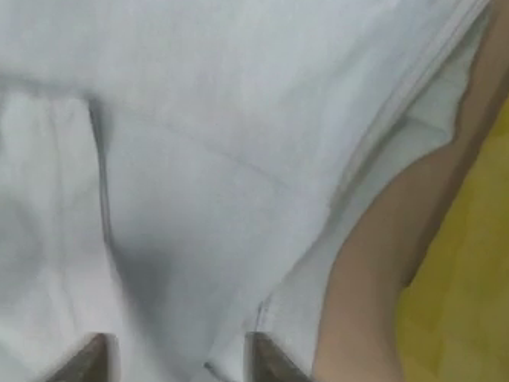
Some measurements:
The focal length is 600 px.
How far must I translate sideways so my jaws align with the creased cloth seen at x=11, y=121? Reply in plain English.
Relative to the jaws, the side-to-side position of the creased cloth seen at x=11, y=121 is 7.5 cm to the left.
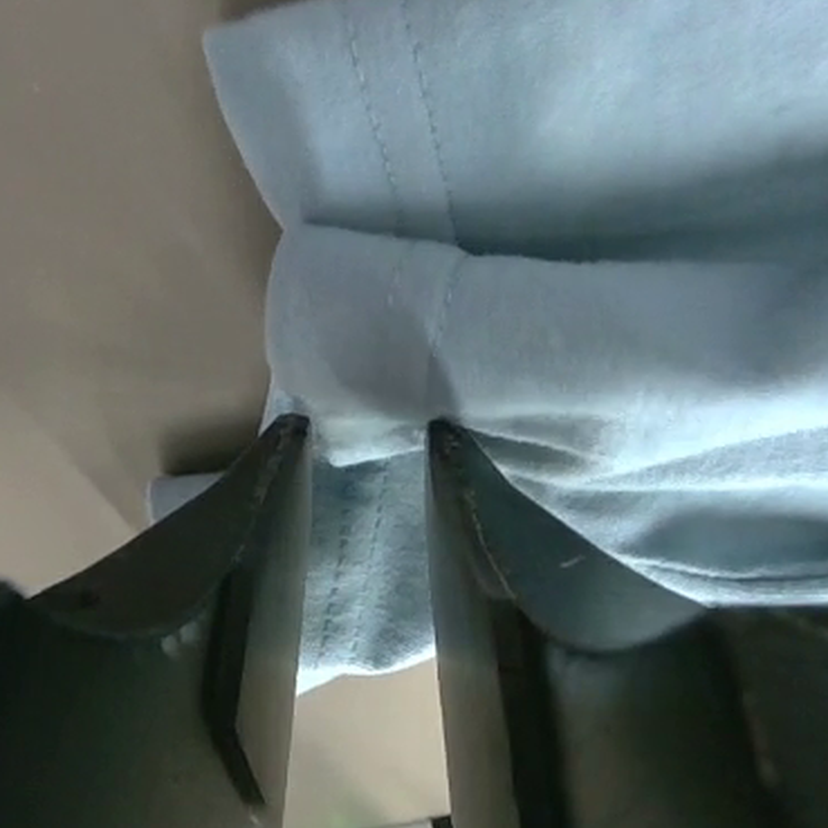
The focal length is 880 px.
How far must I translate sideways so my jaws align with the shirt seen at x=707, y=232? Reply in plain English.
Relative to the jaws, the side-to-side position of the shirt seen at x=707, y=232 is 4.5 cm to the right.
